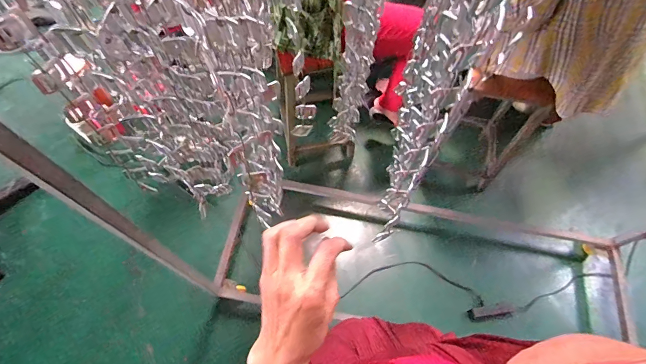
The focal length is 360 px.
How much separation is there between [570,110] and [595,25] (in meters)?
0.251

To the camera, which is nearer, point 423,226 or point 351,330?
point 351,330

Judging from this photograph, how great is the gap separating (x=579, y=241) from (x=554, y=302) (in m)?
0.266

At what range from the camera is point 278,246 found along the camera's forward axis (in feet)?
1.025

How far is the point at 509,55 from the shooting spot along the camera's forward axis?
1.062 meters

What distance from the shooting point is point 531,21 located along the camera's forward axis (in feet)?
3.132

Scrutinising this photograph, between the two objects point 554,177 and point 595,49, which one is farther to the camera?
point 554,177

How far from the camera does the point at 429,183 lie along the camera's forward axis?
5.184 ft

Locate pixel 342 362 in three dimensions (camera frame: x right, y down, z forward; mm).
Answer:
(24, 229, 464)

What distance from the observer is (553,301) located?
4.815 feet

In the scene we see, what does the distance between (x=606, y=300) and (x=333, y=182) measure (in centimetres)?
120.8

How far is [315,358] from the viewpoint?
18.95 inches

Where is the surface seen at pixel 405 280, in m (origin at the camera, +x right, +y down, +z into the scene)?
(0.335, 0.399, 1.486)

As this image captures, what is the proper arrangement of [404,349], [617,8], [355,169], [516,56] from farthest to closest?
[355,169] → [516,56] → [617,8] → [404,349]

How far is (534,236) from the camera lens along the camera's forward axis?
61.11 inches

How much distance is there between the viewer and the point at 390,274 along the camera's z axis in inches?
58.86

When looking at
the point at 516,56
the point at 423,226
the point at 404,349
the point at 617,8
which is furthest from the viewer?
the point at 423,226

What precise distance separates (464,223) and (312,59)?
0.932 metres

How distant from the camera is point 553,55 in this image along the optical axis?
0.982m

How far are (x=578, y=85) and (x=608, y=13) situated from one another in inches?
7.76

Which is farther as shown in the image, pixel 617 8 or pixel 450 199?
pixel 450 199

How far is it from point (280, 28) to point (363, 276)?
99.4 cm

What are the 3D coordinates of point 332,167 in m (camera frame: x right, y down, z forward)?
(0.044, -0.068, 1.675)
